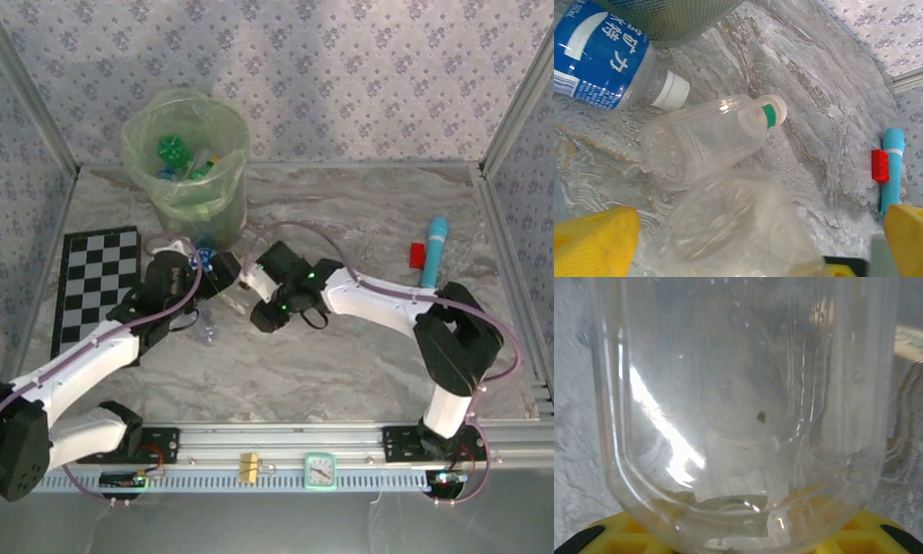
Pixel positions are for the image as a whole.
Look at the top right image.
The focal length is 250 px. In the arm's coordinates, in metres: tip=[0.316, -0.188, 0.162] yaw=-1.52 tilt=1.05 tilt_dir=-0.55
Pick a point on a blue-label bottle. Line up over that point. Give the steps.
Blue-label bottle: at (605, 58)
Going straight down, the gripper lands at: (632, 216)
Error right in the picture ≈ -0.051 m
Error up in the picture ≈ 0.091 m
Picture right, in the arm's axes = (cos(yaw), sin(yaw)) = (cos(-1.52), sin(-1.52)) = (0.051, -0.999)
Picture up, in the arm's axes = (-sin(yaw), cos(yaw)) = (0.999, 0.051)
Move = error right × picture right + error up × picture up = -0.051 × (0.051, -0.999) + 0.091 × (0.999, 0.051) = (0.088, 0.056) m
Target = tip + move = (0.316, -0.188) + (0.088, 0.056) = (0.404, -0.132) m
Length of the move = √(0.088² + 0.056²) = 0.104 m
Lined up already (within 0.02 m)? 0.104 ≥ 0.02, so no
